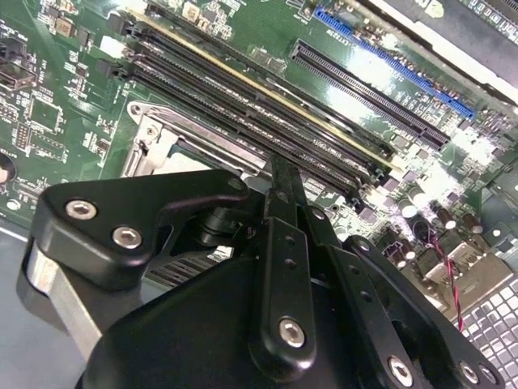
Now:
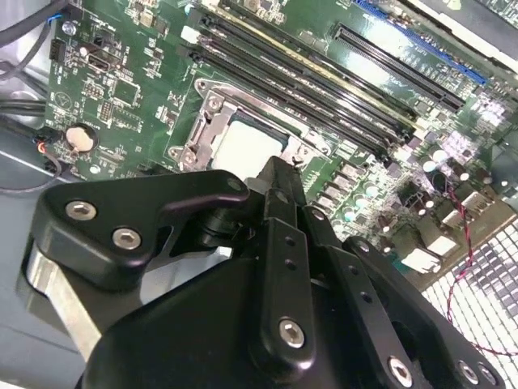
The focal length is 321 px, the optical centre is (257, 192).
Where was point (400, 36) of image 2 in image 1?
[370, 58]
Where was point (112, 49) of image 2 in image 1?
[24, 62]
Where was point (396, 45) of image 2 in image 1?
[367, 69]
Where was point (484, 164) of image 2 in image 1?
[472, 210]
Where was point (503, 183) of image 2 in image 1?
[496, 233]
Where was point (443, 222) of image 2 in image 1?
[426, 276]
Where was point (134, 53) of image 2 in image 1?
[53, 69]
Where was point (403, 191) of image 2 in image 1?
[380, 239]
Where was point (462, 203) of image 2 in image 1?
[448, 256]
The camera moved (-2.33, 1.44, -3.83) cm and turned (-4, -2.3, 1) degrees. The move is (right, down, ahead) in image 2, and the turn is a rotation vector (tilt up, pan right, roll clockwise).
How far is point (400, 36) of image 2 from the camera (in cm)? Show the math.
Match in image 1: (370, 58)
Lens distortion: small
Corrected for the turn = (370, 58) rotated by (4, 2.3, -1) degrees = (386, 26)
Shift in x = 386 - 400 = -14 px
Pixels from centre = 386 - 257 = 129 px
Depth = (focal length * move right - pixels from centre * move ahead) / shift = (321 * (-2.33) - 129 * (-3.83)) / (-14) = (-747.93 - (-494.07)) / (-14) = -253.86 / (-14) = 18.1 cm
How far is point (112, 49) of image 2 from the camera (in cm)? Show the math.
Match in image 1: (24, 62)
Lens distortion: small
Corrected for the turn = (24, 62) rotated by (4, 2.3, -1) degrees = (34, 43)
Shift in x = 34 - 112 = -78 px
Pixels from centre = 34 - 257 = -223 px
Depth = (focal length * move right - pixels from centre * move ahead) / shift = (321 * (-2.33) - (-223) * (-3.83)) / (-78) = (-747.93 - 854.09) / (-78) = -1602.02 / (-78) = 20.5 cm
